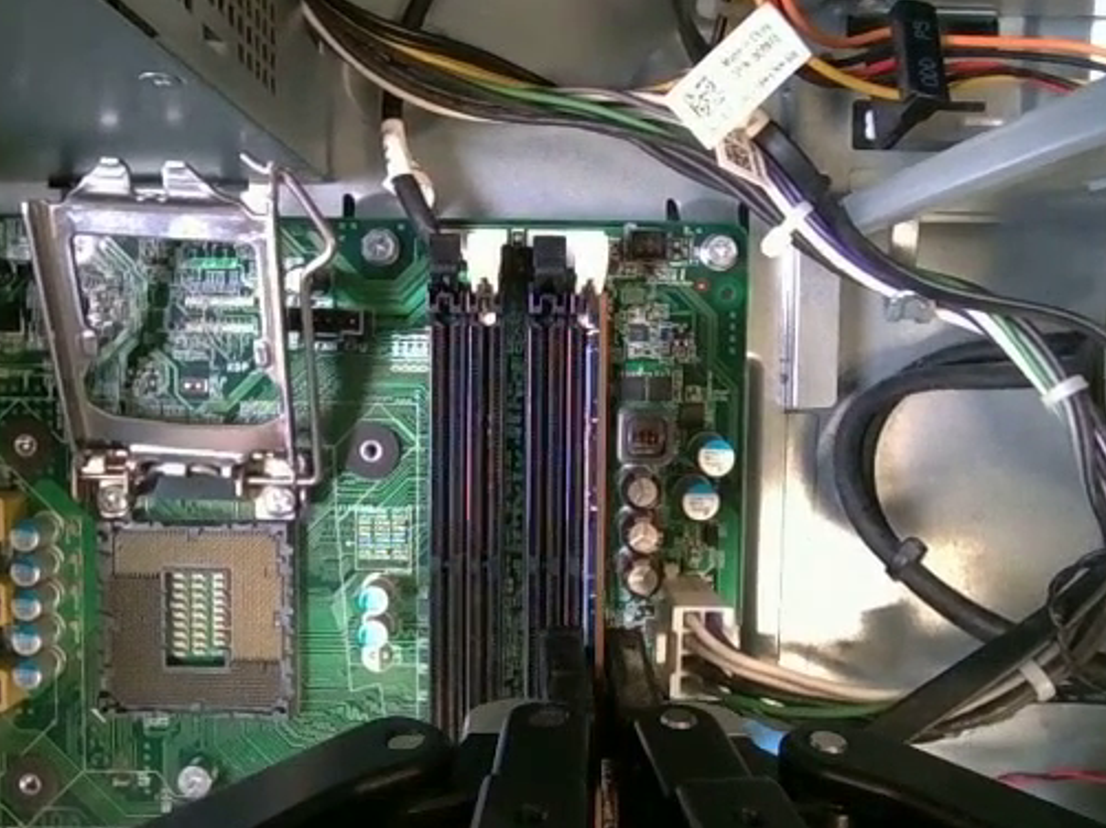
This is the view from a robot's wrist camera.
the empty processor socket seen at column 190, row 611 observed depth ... 18.9 centimetres
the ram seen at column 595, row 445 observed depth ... 17.3 centimetres
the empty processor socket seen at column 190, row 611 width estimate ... 4.0 centimetres
